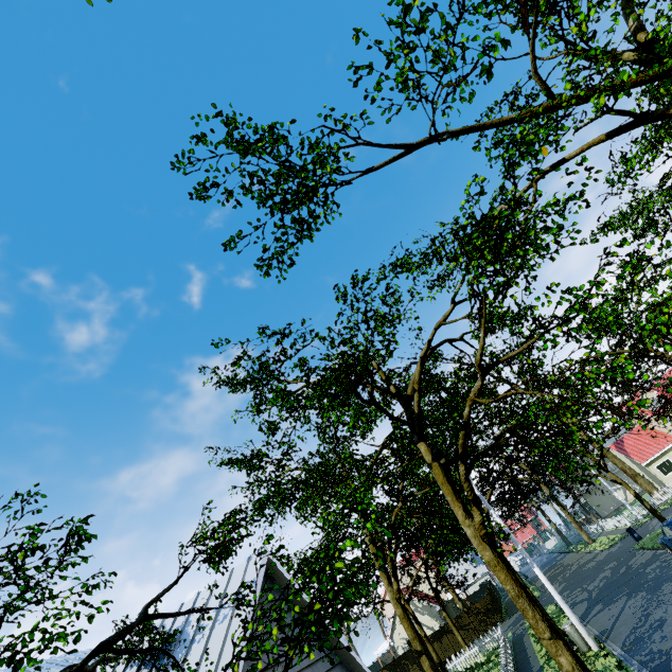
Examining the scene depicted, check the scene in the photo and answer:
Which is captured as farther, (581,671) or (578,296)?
(581,671)

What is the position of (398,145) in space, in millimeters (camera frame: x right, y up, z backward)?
(1490, 4567, -8114)

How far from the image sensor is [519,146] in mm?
7032

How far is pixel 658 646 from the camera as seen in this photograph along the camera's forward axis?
11.4 meters

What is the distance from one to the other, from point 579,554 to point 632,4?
167 ft

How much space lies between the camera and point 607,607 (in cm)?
1776

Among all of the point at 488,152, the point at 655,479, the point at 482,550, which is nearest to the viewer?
the point at 488,152

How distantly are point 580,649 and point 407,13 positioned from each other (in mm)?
22632

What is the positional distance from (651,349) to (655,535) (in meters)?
13.3

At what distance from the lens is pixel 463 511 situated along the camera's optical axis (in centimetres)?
972

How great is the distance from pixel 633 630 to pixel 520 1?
21.8 meters

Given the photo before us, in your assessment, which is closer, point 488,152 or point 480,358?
point 488,152

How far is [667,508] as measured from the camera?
31.8 metres

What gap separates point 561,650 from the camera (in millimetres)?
7786

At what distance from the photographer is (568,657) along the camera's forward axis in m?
7.69

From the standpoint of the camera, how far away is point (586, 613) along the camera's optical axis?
19.2 metres

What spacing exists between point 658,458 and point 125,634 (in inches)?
2186

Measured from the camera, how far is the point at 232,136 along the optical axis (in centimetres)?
808

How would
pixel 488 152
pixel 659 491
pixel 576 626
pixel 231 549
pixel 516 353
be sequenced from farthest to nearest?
1. pixel 659 491
2. pixel 576 626
3. pixel 516 353
4. pixel 488 152
5. pixel 231 549

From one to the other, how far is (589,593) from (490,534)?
9.30m

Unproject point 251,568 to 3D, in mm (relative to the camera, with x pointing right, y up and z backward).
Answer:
(-1803, -4983, -7290)

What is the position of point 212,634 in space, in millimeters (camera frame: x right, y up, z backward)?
(-2237, -5408, -6171)

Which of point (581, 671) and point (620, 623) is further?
point (620, 623)
